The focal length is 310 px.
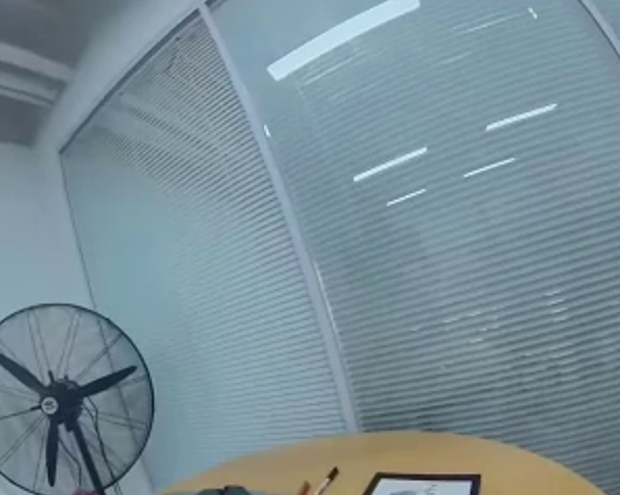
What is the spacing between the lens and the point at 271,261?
988 mm

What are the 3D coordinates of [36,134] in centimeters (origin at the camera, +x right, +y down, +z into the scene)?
(-159.3, -82.4, 151.0)

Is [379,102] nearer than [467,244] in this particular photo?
No

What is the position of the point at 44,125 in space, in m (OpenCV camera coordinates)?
(-1.486, -0.840, 1.478)

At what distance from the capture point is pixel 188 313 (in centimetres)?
107.4

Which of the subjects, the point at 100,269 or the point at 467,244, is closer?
the point at 467,244

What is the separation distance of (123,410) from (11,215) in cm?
123.9

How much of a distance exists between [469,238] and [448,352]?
29.7cm

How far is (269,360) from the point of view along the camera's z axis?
3.151ft

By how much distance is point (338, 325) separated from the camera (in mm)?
913

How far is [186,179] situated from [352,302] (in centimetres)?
72.8

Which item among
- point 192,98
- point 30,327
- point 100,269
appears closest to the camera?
point 30,327

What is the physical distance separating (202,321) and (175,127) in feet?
2.46

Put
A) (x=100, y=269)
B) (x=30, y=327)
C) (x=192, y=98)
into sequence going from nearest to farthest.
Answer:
1. (x=30, y=327)
2. (x=192, y=98)
3. (x=100, y=269)

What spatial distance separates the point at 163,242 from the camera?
1.13m

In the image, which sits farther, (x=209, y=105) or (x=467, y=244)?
(x=209, y=105)

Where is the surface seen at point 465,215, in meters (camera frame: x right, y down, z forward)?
(0.396, -0.093, 0.831)

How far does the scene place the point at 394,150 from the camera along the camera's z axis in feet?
2.95

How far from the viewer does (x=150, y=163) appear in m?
1.18

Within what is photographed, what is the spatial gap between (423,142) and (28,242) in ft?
5.77

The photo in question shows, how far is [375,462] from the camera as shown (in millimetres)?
596

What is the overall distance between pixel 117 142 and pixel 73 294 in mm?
767

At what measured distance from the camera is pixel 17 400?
0.72 m
